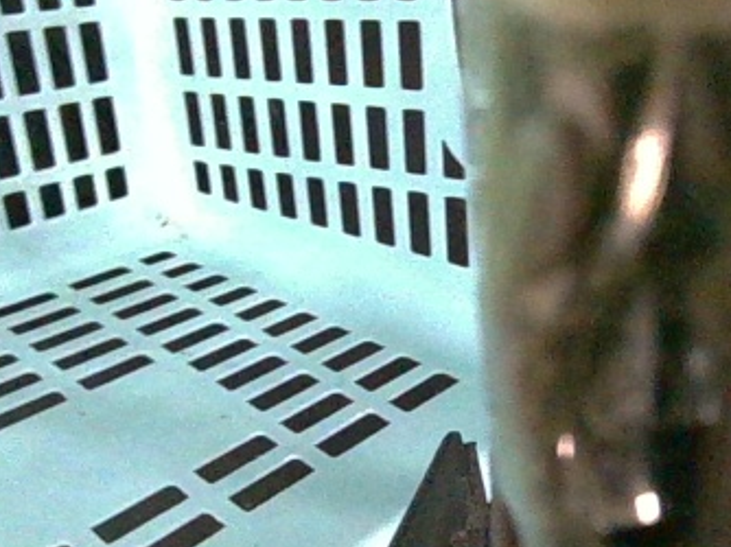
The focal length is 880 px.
From where this photo was taken, how far away is pixel (79, 379), in m? Roughly is fine. Tell me briefly.
=> From the lens, pixel (79, 379) is about 0.29 m away.
From where this photo was taken, how far away is pixel (311, 145), in m? Roughly is fine. Tell me briefly.
=> From the lens, pixel (311, 145) is about 0.32 m away.
From where this photo was taken, how far away is pixel (445, 545), in m? Roughly is fine. Tell me briefly.
=> From the lens, pixel (445, 545) is about 0.08 m away.
From where this photo was taken, how far away is pixel (147, 274), in m? Roughly is fine. Tell me briefly.
=> From the lens, pixel (147, 274) is about 0.35 m away.
From where this photo was taken, how far away is pixel (298, 195), in m? Roughly is fine. Tell me briefly.
=> From the lens, pixel (298, 195) is about 0.33 m away.
